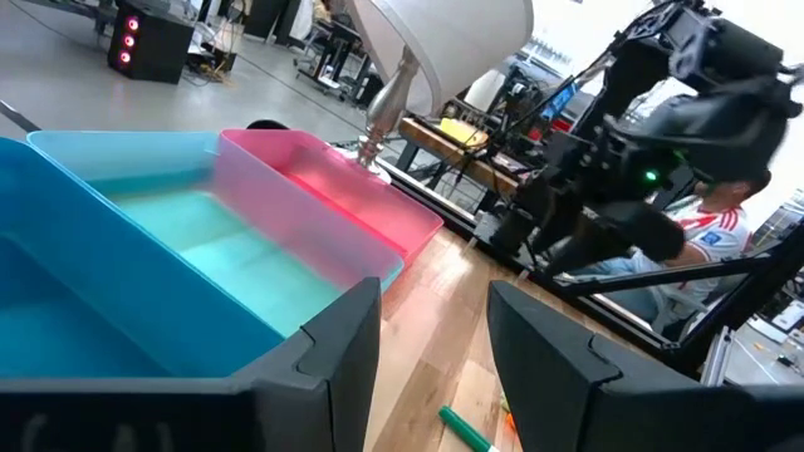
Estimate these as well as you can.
[request] With fingertips that can travel 7.2 inches in a straight line, would the gripper fail to reach the blue bin seen at column 116, row 313? Yes or no?
[reply] yes
[request] In the photo, does the green marker seen at column 467, row 433 need to be moved right or left to come in line with the stationary gripper?
[reply] left
[request] In the image, to move the green marker seen at column 467, row 433 to the blue bin seen at column 116, row 313, is the direction down or up?
[reply] up
